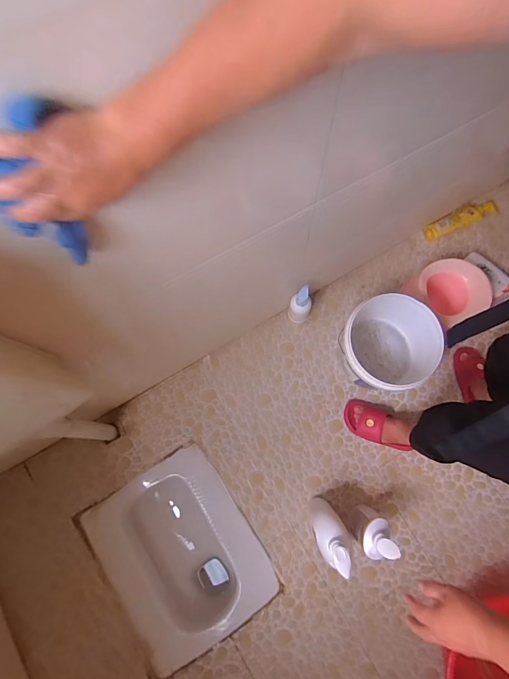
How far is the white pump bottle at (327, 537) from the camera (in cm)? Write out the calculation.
Edges: (318, 496), (346, 579)
Physical size ≈ 22.6 cm
Size in the image = sqrt((346 - 318)^2 + (579 - 496)^2) = 88 px
Focal length ≈ 370 px
Depth = focal length * physical size / size in the image = 370 * 22.6 / 88 = 95.0 cm
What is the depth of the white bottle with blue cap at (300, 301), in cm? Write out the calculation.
Edges: (305, 284), (297, 323)
Physical size ≈ 12.5 cm
Size in the image = sqrt((305 - 297)^2 + (323 - 284)^2) = 40 px
Depth = focal length * physical size / size in the image = 370 * 12.5 / 40 = 115.6 cm
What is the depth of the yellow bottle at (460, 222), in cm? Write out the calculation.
Edges: (424, 237), (494, 202)
Physical size ≈ 28.2 cm
Size in the image = sqrt((494 - 424)^2 + (237 - 202)^2) = 78 px
Depth = focal length * physical size / size in the image = 370 * 28.2 / 78 = 133.8 cm
